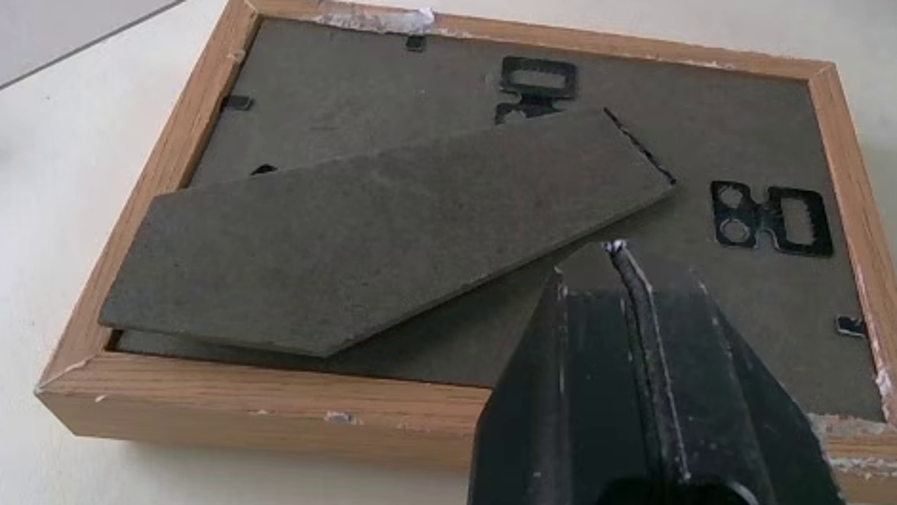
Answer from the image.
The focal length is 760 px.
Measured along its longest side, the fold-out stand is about 0.115 m.
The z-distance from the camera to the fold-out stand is 0.145 m.
